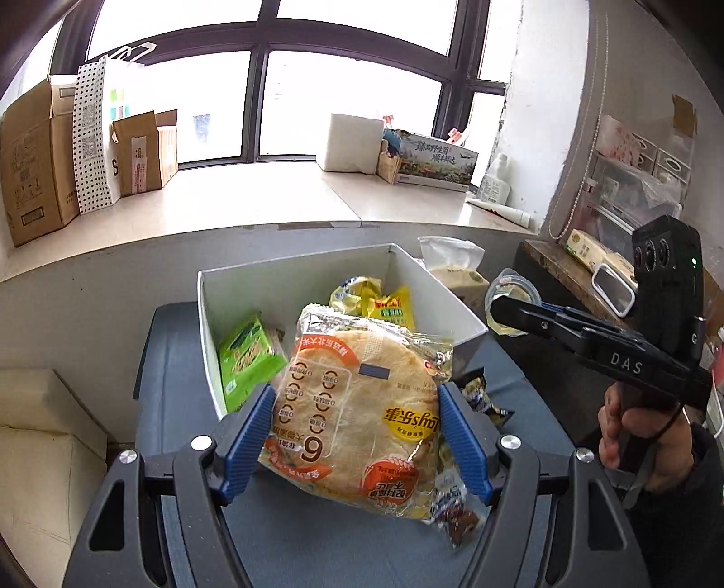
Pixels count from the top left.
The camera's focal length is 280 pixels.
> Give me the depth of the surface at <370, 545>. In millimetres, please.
203 millimetres.
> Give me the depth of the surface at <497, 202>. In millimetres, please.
714 millimetres.
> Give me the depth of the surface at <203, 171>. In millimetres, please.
646 millimetres.
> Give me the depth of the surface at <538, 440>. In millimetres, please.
311 millimetres.
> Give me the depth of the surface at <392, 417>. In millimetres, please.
107 millimetres.
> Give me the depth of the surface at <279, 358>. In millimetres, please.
264 millimetres.
